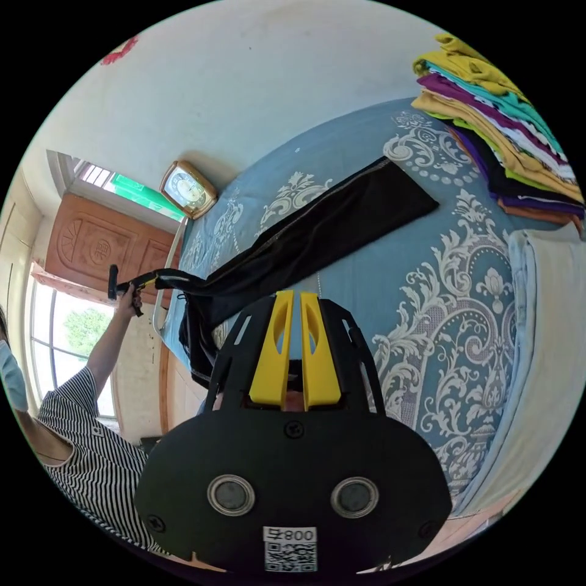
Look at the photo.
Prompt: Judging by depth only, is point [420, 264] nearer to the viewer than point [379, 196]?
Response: yes

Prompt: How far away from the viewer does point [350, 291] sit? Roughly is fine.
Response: around 253 millimeters

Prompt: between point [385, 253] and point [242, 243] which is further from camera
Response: point [242, 243]

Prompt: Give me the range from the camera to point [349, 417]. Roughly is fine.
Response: around 48 millimeters

